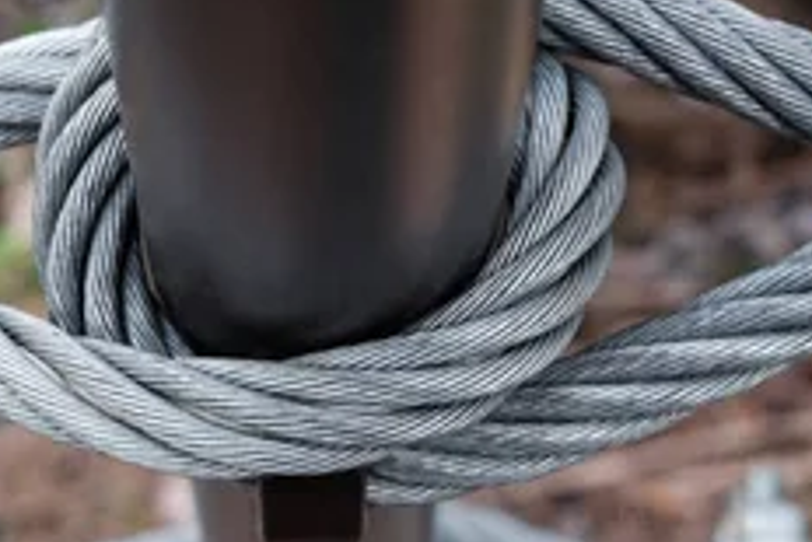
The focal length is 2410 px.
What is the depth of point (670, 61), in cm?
33.7
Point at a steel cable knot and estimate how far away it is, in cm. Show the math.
Position in the image: (365, 372)
Opposite edges: (43, 288), (589, 295)
Size in pixels = sqrt((589 - 43)^2 + (295 - 288)^2) = 546 px
Physical size ≈ 7.2 cm
Depth = focal length * physical size / size in pixels = 2410 * 7.2 / 546 = 31.8 cm
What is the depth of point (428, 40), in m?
0.269
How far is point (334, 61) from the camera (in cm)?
26.8
